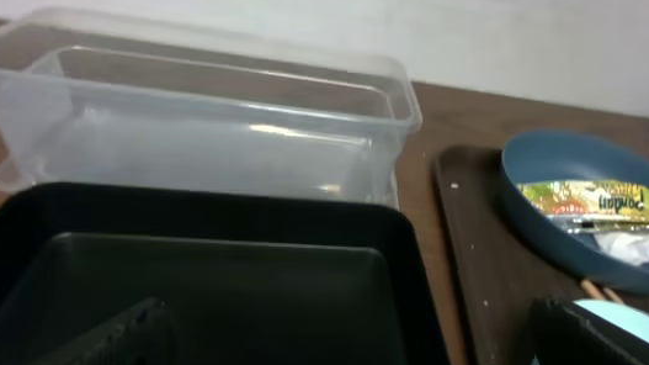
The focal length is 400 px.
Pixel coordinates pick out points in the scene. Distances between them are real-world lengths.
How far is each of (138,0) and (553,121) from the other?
1.993ft

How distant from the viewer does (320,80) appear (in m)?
0.392

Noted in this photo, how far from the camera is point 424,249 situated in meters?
0.335

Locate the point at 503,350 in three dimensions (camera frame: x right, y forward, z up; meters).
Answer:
(0.122, 0.266, -0.115)

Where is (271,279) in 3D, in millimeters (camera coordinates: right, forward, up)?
(-37, 291, -69)

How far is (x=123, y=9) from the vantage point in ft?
1.847

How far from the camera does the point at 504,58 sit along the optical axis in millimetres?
573

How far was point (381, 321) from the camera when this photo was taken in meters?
0.275

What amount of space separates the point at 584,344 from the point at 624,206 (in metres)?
0.350

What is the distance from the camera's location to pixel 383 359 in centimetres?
25.3

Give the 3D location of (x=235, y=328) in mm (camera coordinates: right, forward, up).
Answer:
(-56, 259, -93)

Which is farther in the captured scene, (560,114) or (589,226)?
(560,114)

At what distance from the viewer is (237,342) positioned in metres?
0.251

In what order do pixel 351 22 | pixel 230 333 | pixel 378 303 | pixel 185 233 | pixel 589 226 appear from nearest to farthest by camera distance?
pixel 230 333
pixel 378 303
pixel 185 233
pixel 589 226
pixel 351 22

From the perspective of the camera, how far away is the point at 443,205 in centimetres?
37.2

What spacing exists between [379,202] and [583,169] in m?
0.253

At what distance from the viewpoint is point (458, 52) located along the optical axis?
573mm

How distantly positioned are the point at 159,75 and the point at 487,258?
352mm

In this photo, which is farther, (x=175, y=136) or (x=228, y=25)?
(x=228, y=25)

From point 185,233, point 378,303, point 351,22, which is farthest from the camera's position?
point 351,22

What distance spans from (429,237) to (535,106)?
1.220 ft

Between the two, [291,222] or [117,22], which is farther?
[117,22]

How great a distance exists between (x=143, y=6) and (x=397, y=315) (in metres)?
0.529
